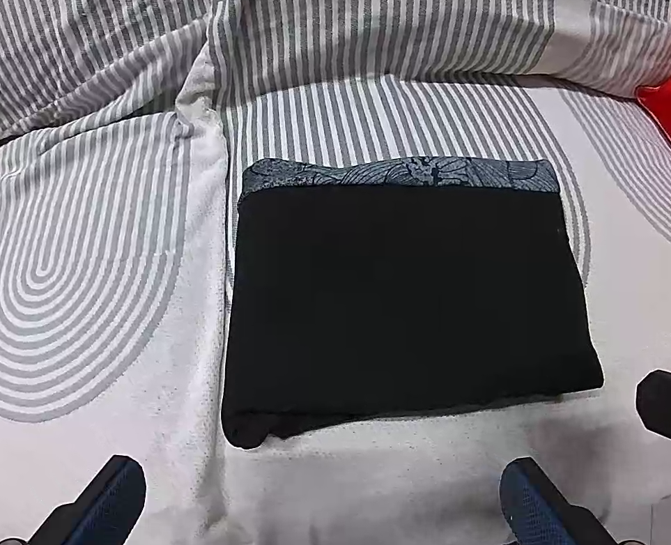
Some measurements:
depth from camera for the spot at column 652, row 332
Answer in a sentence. The distance from the camera to the spot at column 652, row 332 is 33.6 centimeters.
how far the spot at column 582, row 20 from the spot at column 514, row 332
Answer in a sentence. The actual distance between the spot at column 582, row 20 and the spot at column 514, row 332 is close to 39.8 centimeters.
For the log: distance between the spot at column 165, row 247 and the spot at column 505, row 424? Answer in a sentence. A string stretched from the spot at column 165, row 247 to the spot at column 505, row 424 would measure 33.7 centimeters.
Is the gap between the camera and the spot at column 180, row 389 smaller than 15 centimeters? No
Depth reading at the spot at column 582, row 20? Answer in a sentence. The distance between the lens and the spot at column 582, row 20 is 38.0 centimeters.
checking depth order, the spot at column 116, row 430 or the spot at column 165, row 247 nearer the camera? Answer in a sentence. Comparing how far the spot at column 116, row 430 and the spot at column 165, row 247 are from the camera, the nearer is the spot at column 116, row 430.
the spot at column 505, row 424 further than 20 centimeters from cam Yes
